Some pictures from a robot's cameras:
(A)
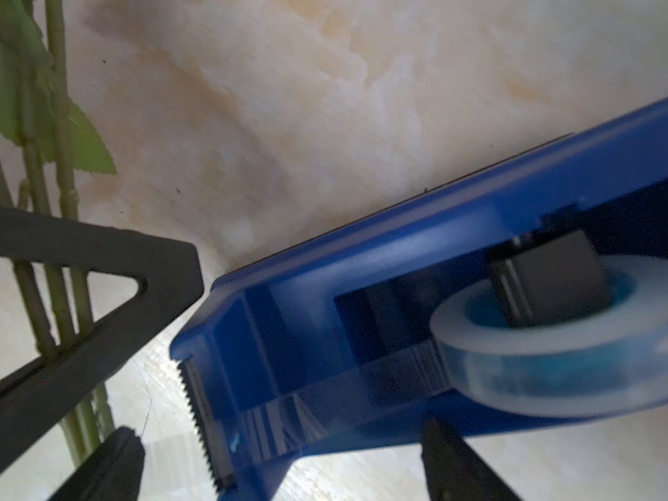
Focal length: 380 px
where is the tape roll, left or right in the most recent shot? right
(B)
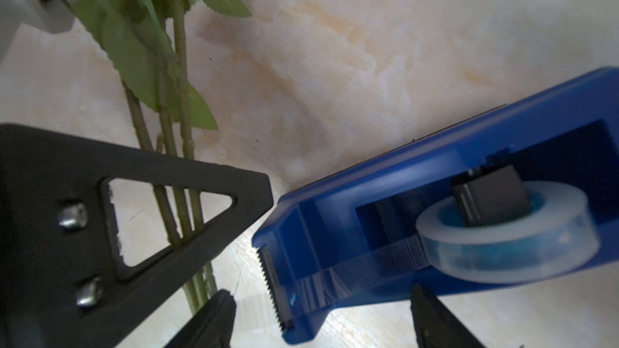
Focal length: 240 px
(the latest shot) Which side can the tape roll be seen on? right
